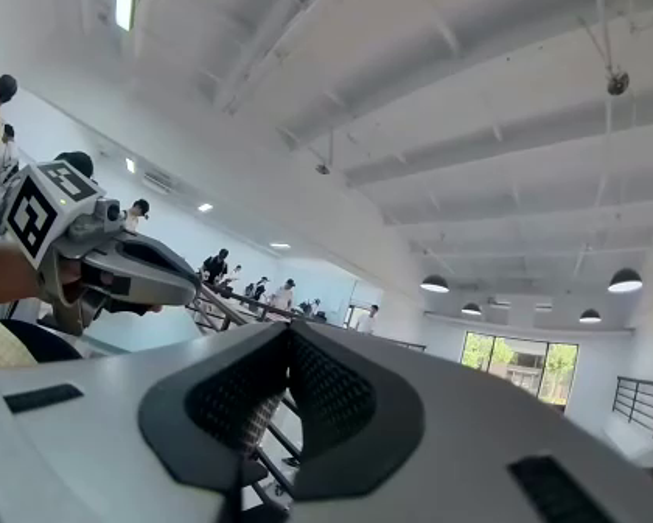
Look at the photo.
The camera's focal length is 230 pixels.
which is deeper the spot at pixel (482, 142) or the spot at pixel (322, 228)
Tell me briefly.
Farther: the spot at pixel (322, 228)

i need the depth for the spot at pixel (221, 190)
[meters] Tell me briefly.
It's roughly 3.31 m from the lens.

Estimate how far from the lens the spot at pixel (308, 203) is. [meters] Tell me briefly.
Approximately 4.22 m.

closest to cam between the spot at pixel (246, 105) and the spot at pixel (322, 304)? Tell me briefly.
Looks like the spot at pixel (246, 105).

distance from camera to the spot at pixel (263, 108), in meters? Tell me briefly.
Roughly 3.10 m from the viewpoint.

Estimate, in the real 3D scene, the distance from the spot at pixel (246, 105) to the spot at pixel (482, 142). [meters] Tell me briefly.
~3.64 m

Report the point-to-point distance between the spot at pixel (221, 190) and the spot at pixel (322, 228). [meters] Tell me briefly.
I get 2.02 m.

